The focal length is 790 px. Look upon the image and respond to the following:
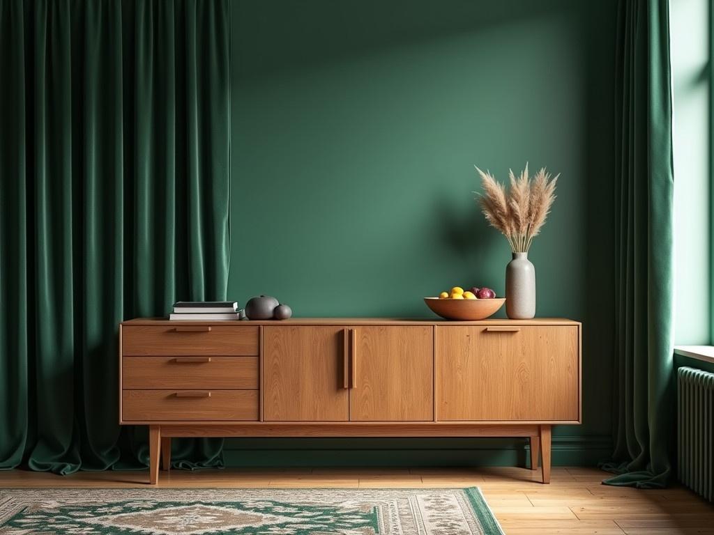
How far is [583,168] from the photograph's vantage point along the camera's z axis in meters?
3.97

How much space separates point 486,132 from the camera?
398cm

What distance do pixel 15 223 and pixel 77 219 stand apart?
0.29 metres

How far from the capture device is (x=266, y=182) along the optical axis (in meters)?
3.98

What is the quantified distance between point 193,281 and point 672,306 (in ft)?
7.25

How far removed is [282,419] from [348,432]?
0.31 meters

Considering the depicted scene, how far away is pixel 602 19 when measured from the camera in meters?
3.97

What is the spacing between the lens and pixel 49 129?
3.92 metres

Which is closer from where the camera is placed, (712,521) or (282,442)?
(712,521)

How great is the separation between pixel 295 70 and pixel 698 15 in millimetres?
1928

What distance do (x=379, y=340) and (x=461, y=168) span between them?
3.36 ft

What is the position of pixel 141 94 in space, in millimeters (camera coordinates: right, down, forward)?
(-1048, -844, 3867)

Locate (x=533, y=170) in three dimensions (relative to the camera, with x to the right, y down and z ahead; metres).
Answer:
(0.89, -0.49, 3.98)

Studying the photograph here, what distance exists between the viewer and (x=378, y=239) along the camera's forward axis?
3.97m

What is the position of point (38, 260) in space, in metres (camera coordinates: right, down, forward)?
(-1.54, -0.04, 3.85)

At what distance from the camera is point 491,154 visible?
157 inches

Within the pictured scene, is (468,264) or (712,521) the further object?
(468,264)

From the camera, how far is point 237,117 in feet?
13.1

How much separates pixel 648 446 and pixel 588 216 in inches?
44.9

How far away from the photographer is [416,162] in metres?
3.98
